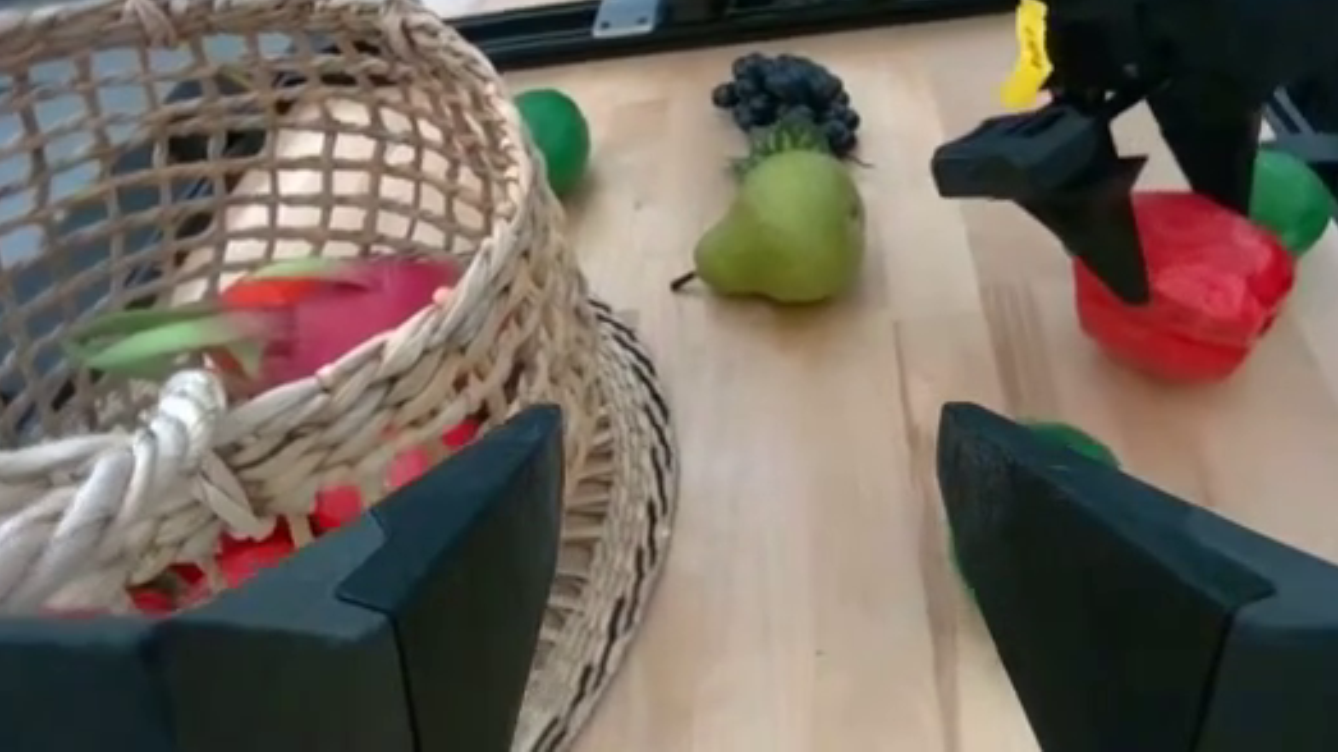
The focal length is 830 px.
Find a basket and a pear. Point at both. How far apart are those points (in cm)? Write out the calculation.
Basket: at (80, 198), depth ≈ 40.5 cm
Pear: at (779, 251), depth ≈ 42.3 cm
Difference across the image ≈ 34.8 cm
Depth difference = 42.3 − 40.5 = 1.8 cm
Straight-line distance = √(difference across the image² + depth difference²) = √(34.8² + 1.8²) = 34.8 cm
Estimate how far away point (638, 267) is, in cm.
50.3
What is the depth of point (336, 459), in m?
0.209
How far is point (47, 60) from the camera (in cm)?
34.5
